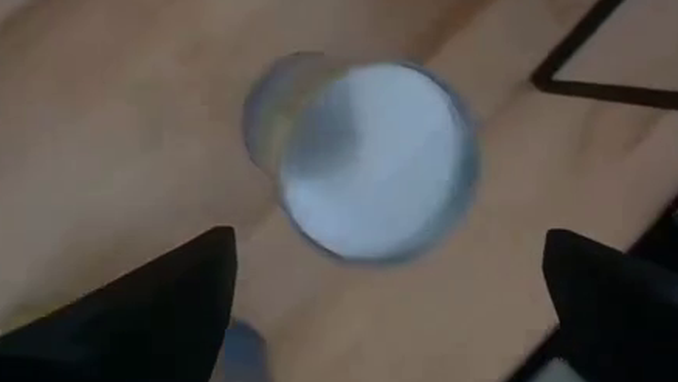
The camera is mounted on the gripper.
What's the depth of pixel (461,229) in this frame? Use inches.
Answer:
11 in
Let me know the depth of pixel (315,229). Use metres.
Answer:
0.16 m
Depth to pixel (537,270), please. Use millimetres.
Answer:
316 mm
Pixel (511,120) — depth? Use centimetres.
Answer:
28 cm
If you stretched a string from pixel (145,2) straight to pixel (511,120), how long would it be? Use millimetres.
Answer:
197 mm
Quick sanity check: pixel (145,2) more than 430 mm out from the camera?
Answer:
no
